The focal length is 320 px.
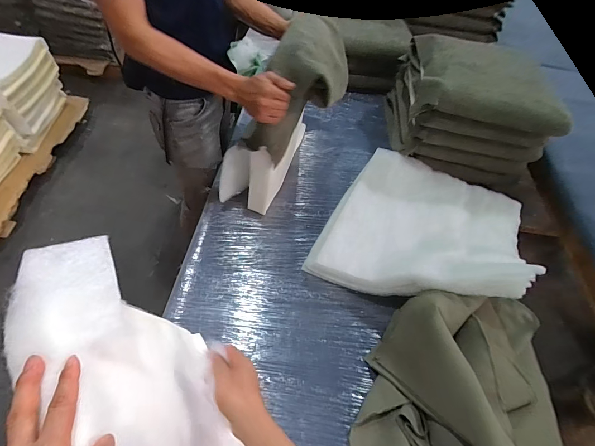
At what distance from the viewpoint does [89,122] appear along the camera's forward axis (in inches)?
80.52

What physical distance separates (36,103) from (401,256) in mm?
2022

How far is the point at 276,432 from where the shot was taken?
41.9 centimetres

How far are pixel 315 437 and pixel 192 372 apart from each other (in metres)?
0.283

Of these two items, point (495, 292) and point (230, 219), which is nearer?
point (495, 292)

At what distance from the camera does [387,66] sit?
132.1 centimetres

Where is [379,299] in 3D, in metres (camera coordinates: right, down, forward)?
(0.212, 0.196, 0.838)

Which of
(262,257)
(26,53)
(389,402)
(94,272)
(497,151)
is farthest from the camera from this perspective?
(26,53)

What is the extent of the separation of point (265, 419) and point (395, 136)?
1.089 meters

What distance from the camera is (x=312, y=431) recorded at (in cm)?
65.5

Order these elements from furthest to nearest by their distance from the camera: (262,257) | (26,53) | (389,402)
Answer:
(26,53), (262,257), (389,402)

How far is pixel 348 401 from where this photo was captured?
69.0cm

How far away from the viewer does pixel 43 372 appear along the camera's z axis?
0.343m

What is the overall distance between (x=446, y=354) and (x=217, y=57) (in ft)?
3.095

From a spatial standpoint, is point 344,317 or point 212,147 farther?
point 212,147

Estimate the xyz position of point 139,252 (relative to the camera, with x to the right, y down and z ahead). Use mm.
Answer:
(-796, 151, 1639)

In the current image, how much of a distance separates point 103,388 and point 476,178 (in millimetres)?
1124

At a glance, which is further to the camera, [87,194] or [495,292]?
[87,194]

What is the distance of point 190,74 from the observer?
682mm

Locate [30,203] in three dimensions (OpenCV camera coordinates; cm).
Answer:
(-139.2, -10.0, 169.2)

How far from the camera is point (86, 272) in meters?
0.418

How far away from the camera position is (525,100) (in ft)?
2.976

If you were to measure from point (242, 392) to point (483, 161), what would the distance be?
986mm
